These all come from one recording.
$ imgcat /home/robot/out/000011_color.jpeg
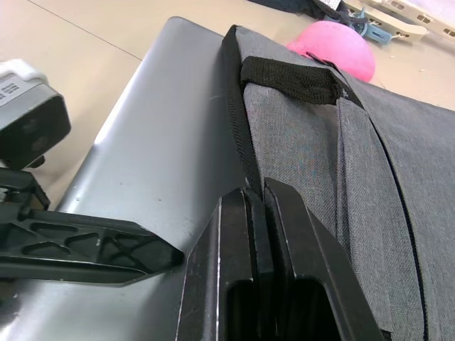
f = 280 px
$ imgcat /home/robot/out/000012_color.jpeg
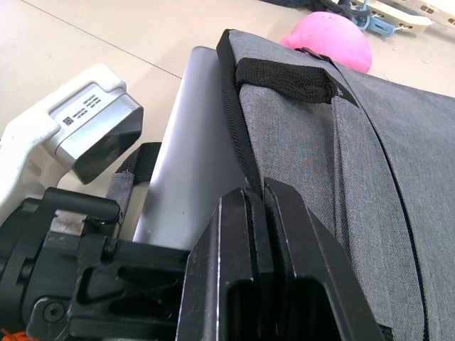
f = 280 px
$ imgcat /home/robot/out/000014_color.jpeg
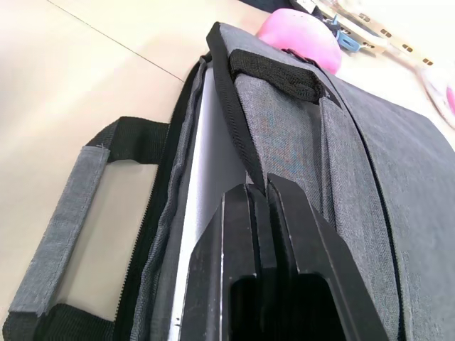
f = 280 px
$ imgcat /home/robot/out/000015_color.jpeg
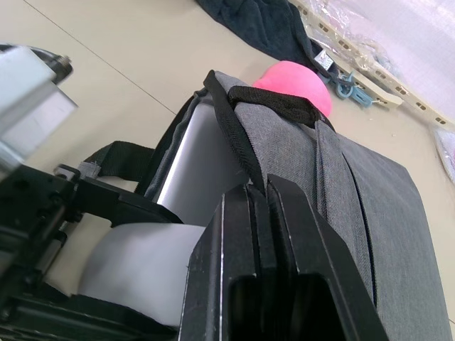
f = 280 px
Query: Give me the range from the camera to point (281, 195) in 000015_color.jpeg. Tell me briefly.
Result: About 3 in.
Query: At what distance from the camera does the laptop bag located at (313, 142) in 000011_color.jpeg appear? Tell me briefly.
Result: Maybe 5 in.
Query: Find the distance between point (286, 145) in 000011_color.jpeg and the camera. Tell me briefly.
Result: Roughly 5 in from the viewpoint.
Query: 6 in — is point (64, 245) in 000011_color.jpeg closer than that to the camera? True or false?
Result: true
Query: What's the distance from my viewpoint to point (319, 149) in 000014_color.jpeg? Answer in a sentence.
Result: That's 5 in.
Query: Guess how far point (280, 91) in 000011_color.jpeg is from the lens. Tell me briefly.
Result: Depth: 5 in.
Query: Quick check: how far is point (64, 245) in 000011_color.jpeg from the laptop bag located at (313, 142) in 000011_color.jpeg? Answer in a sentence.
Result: That's roughly 4 in.
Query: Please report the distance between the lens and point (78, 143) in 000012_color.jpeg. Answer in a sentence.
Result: That's 4 in.
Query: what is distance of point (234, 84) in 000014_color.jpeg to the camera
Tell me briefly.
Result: Depth: 5 in.
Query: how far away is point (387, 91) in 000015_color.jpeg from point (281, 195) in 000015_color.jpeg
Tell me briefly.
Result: About 21 in.
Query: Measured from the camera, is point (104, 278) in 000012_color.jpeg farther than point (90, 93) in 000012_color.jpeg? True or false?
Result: false
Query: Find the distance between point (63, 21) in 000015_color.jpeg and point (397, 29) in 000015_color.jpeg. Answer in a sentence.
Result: I'd say 27 in.
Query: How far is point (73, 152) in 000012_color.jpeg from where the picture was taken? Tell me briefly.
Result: Close to 4 in.
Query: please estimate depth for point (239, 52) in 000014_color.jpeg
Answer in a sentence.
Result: It's about 6 in away.
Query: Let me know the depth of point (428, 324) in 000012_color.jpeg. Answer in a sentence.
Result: Point (428, 324) in 000012_color.jpeg sits about 4 in away.
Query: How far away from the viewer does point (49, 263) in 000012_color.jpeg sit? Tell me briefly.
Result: Around 3 in.
